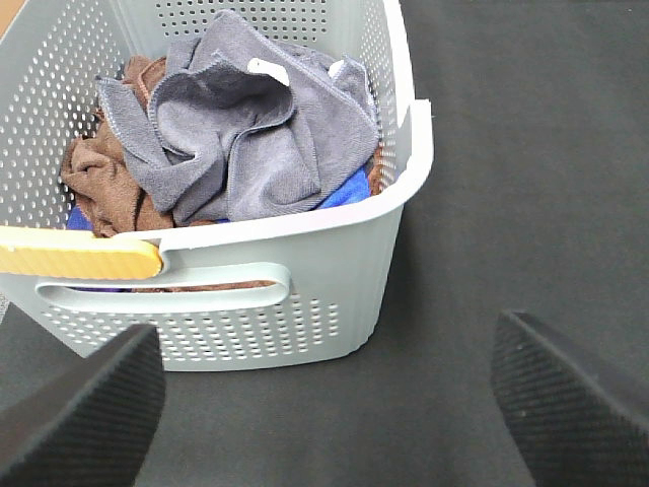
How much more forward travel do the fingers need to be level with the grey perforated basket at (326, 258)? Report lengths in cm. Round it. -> 11 cm
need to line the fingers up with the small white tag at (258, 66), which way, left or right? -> left
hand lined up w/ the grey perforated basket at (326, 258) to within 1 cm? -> nope
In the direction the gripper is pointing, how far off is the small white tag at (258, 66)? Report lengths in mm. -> 287 mm
